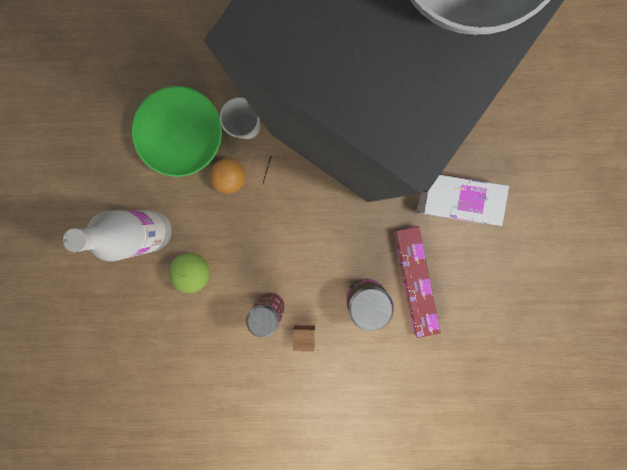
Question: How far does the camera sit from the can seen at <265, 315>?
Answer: 33.4 inches.

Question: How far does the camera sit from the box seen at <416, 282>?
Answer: 36.8 inches.

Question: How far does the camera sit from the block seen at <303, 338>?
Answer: 37.2 inches.

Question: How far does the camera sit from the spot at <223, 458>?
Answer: 39.3 inches.

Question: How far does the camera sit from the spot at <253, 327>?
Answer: 33.4 inches.

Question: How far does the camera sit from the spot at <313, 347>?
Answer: 37.2 inches.

